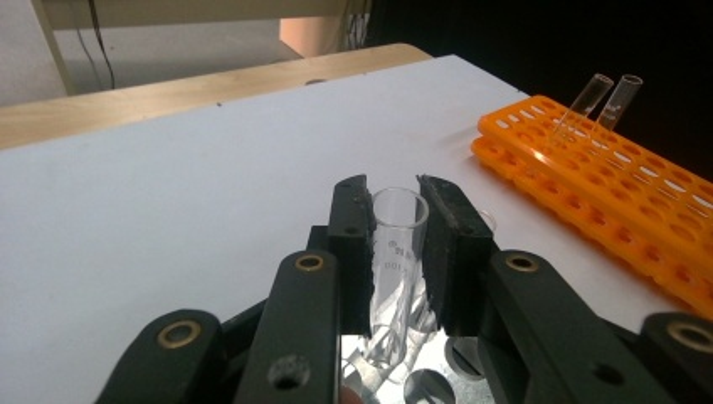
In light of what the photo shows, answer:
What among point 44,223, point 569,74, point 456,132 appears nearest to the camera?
point 44,223

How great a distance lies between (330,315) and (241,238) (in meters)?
0.208

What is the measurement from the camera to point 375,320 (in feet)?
0.321

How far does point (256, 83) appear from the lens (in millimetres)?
457

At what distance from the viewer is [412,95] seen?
460 millimetres

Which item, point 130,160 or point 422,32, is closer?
point 130,160

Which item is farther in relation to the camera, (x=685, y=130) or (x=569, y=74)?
(x=569, y=74)

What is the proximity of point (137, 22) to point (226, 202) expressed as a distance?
136.4cm

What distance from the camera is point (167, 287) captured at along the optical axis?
21.8 centimetres

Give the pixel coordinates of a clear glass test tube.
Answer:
(396, 244)

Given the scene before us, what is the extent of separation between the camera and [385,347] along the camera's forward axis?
0.313 feet

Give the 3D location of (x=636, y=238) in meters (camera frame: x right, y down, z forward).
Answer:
(0.225, 0.029, 0.290)

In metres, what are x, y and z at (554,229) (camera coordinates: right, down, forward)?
(0.172, 0.024, 0.317)

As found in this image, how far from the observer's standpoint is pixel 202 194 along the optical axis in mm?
278

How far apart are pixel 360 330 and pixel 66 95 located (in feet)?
5.939

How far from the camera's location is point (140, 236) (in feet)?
0.789

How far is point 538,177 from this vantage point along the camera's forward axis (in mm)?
332

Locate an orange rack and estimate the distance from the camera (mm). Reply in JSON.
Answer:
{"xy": [606, 184], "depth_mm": 294}

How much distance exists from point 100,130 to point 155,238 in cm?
14.0
